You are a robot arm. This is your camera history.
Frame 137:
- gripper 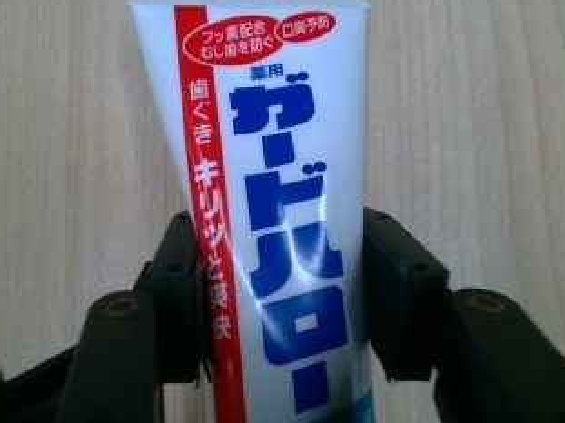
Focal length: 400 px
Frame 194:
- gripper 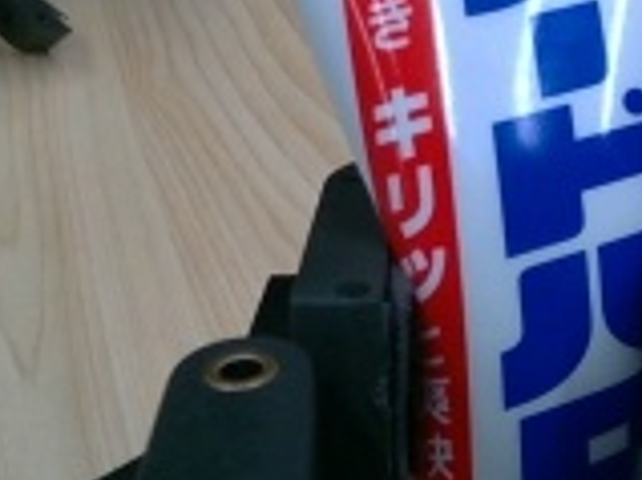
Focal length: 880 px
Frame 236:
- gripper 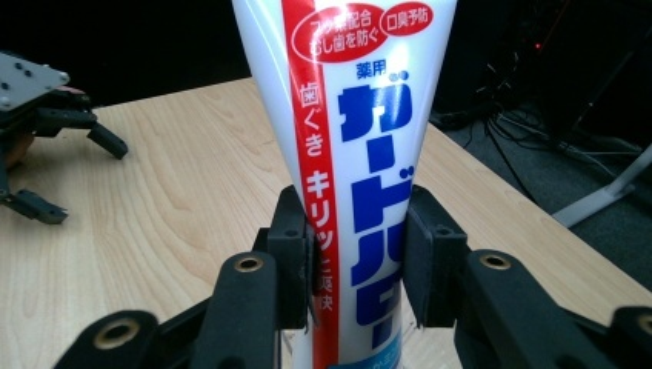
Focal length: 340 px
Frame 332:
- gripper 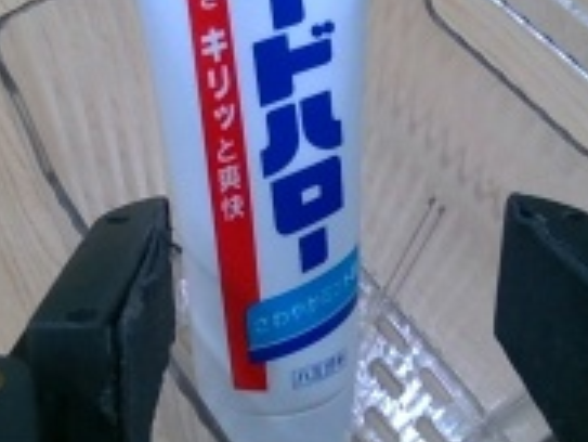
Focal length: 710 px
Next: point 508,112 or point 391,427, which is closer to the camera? Point 508,112
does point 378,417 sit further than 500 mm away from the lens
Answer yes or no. No
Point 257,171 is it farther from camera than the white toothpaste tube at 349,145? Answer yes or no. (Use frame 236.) Yes
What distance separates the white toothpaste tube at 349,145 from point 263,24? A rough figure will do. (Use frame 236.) ~32 mm
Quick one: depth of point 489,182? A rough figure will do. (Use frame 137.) ~119 mm
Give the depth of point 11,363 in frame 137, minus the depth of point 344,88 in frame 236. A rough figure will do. 32 mm
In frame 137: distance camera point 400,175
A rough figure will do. ~116 mm
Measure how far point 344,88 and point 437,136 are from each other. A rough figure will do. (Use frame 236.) ~425 mm
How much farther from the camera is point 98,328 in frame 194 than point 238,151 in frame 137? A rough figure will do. 202 mm
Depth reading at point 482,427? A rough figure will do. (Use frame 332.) ~202 mm
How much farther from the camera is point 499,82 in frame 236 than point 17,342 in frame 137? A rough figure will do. 1471 mm
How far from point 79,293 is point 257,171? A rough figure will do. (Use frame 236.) ~195 mm
